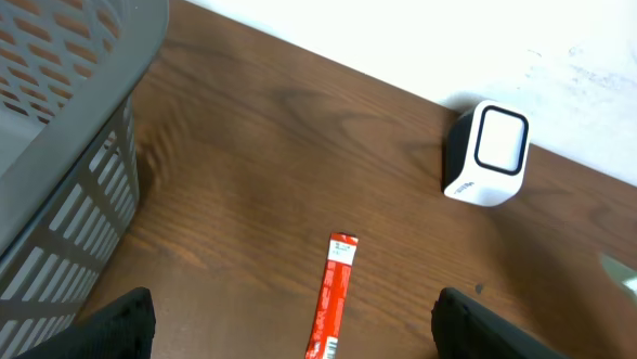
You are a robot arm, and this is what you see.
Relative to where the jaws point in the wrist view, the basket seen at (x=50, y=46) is 1.9 inches up.
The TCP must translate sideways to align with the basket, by 6.8 inches left.
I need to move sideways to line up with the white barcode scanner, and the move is 9.9 inches right.
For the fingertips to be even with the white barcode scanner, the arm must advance 14.1 inches.
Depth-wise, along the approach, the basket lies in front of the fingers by 7.6 inches.
